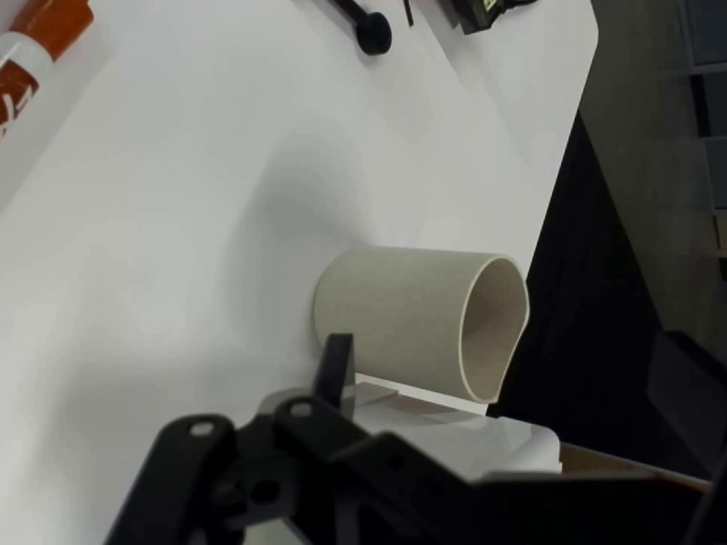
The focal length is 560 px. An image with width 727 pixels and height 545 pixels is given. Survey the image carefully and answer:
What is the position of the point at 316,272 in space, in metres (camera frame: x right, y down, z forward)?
(-0.027, 0.000, 0.327)

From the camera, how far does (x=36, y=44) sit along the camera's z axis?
0.639 ft

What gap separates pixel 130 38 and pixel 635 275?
3746 mm

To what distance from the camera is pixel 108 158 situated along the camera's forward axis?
0.758 feet

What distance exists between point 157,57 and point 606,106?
295.8cm

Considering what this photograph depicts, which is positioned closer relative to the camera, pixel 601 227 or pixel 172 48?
pixel 172 48

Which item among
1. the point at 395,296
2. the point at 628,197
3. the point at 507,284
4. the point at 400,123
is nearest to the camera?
the point at 395,296

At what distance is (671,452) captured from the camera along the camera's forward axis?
15.052 feet

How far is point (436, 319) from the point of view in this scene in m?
0.27

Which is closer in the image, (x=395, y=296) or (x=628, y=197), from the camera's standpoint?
(x=395, y=296)

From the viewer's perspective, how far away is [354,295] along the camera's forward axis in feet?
0.99

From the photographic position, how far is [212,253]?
0.894 feet

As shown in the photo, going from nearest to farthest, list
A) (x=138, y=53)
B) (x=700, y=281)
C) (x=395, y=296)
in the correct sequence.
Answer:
(x=138, y=53) < (x=395, y=296) < (x=700, y=281)

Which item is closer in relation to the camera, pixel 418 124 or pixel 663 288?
pixel 418 124

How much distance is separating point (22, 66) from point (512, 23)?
16.12 inches

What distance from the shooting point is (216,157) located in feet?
0.88

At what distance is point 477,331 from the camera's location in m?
0.33

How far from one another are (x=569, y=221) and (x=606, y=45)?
3.113 feet

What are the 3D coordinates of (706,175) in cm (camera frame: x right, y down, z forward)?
(303.6, -85.5, 472.1)

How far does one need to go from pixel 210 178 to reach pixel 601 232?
295.1 cm

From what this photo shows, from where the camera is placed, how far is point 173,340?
261 millimetres

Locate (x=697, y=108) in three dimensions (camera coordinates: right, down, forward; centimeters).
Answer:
(260.4, -128.2, 417.8)

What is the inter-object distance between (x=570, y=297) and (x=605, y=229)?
1.846 ft
